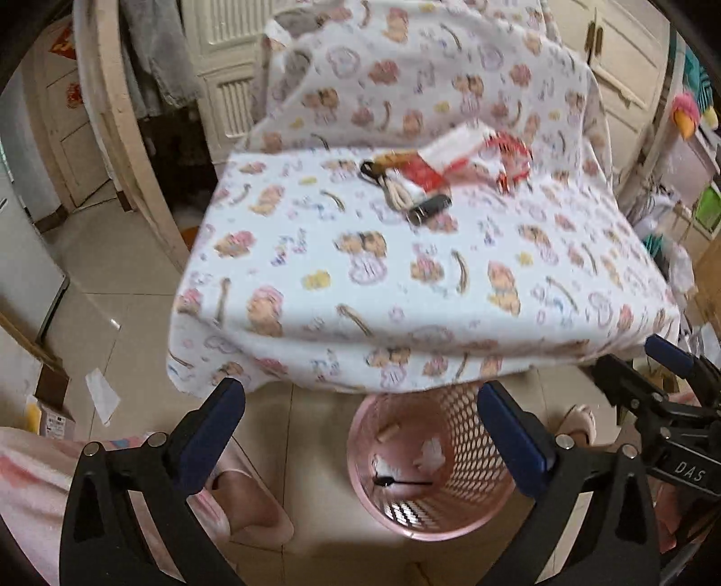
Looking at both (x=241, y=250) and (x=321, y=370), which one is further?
(x=321, y=370)

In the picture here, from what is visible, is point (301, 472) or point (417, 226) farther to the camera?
point (301, 472)

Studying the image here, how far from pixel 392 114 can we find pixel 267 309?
249 mm

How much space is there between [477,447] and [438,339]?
0.332 metres

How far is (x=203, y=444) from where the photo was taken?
0.225 ft

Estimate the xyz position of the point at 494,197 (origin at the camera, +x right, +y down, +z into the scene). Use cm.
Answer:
(14.2, -10.8, 25.2)

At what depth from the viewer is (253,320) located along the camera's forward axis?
0.167 m

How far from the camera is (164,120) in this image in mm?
505

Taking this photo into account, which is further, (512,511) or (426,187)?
(512,511)

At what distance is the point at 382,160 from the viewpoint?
9.74 inches

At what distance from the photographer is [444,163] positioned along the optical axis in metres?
0.223

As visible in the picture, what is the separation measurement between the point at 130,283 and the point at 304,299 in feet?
3.025

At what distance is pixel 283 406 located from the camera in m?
0.528

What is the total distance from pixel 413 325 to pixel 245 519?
41.0 cm

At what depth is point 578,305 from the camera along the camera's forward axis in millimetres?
173

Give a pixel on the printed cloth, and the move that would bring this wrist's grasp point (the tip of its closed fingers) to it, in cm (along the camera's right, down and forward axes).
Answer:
[405, 270], offset (3.2, -5.5, 5.5)

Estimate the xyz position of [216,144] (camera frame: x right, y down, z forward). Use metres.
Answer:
(-0.345, -0.381, 0.530)

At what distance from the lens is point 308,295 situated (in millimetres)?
170
